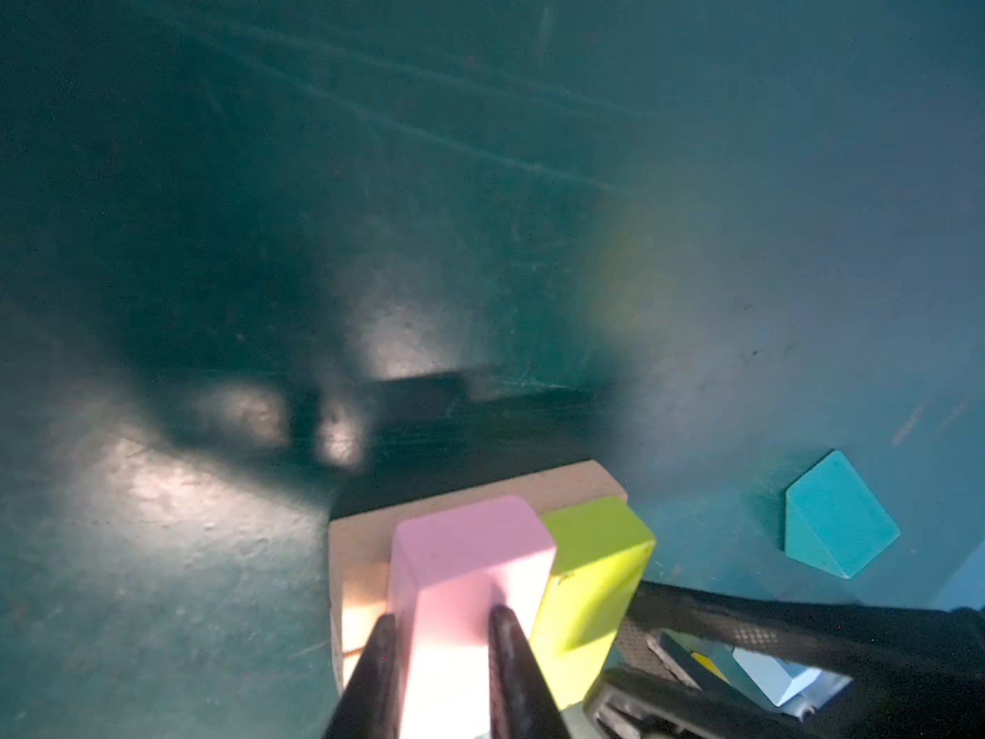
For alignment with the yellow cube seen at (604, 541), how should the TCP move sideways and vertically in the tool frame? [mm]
right: 37, then up: 8

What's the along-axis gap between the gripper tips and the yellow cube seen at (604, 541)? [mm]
16

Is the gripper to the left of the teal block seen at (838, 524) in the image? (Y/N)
Y.

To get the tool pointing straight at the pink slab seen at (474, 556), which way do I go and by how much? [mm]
right: 6, then up: 20

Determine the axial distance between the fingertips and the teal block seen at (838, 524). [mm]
85

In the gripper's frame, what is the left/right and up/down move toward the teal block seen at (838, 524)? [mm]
right: 168, then down: 56

